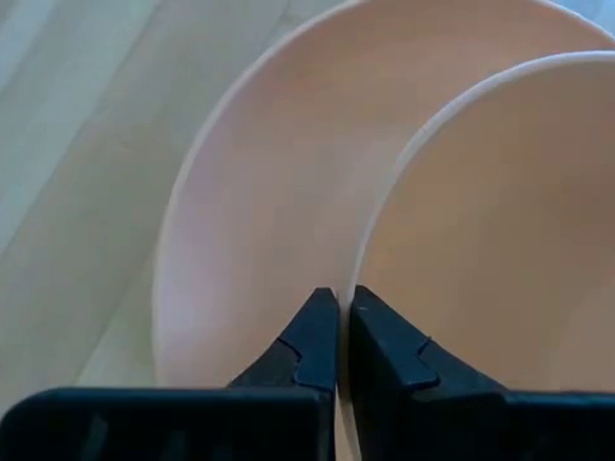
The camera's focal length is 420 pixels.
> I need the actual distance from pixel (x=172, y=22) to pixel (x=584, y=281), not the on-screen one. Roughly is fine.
18 cm
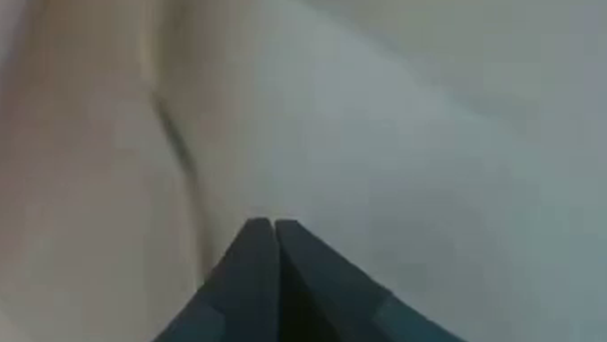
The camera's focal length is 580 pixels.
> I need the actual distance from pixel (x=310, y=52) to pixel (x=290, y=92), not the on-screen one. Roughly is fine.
1 cm
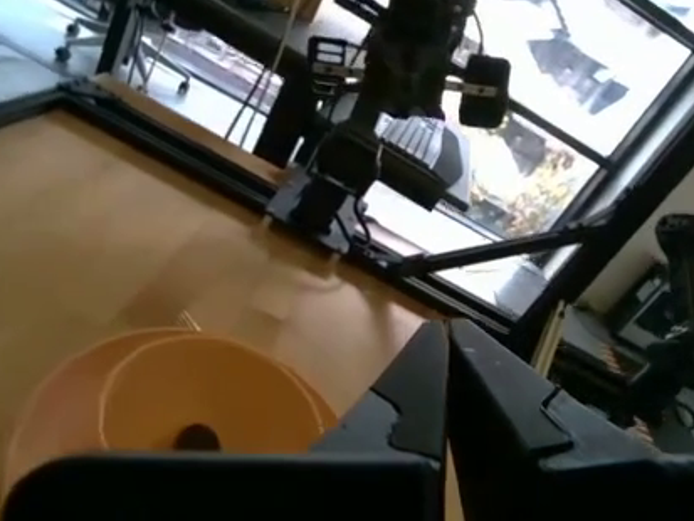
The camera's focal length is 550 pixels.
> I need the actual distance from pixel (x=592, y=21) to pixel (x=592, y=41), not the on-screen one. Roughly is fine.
11 cm
